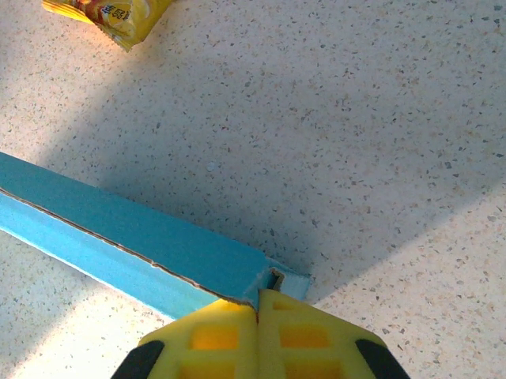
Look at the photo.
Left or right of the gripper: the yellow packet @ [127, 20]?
Going by the photo, left.
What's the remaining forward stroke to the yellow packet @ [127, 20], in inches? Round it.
9 inches.
